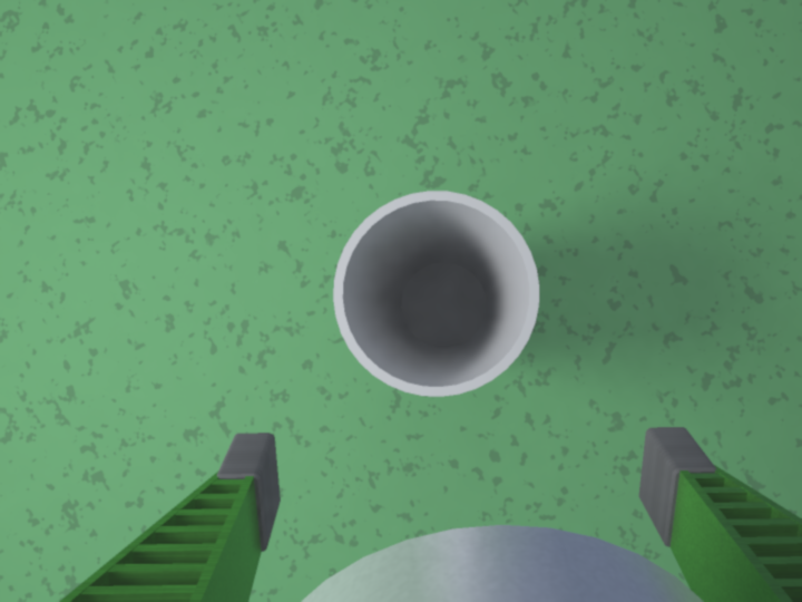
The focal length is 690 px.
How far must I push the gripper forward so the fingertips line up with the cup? 7in
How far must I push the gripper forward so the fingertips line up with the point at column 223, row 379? 7in
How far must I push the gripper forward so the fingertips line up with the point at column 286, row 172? 8in
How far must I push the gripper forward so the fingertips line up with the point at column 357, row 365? 7in
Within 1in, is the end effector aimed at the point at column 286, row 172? no
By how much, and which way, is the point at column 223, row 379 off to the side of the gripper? left 4in
